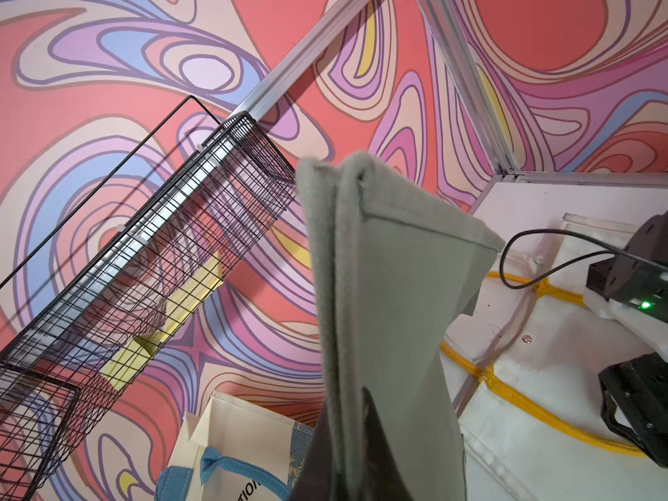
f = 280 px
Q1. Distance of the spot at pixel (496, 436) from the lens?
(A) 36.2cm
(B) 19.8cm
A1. A

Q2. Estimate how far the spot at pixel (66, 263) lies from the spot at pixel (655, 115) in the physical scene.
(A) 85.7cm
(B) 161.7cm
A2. A

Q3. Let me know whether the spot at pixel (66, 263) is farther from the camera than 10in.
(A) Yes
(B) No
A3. A

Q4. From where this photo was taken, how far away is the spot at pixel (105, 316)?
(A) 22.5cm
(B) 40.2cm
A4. B

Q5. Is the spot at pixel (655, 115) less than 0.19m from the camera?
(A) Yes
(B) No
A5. B

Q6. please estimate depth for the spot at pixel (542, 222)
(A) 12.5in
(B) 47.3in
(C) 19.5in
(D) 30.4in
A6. C

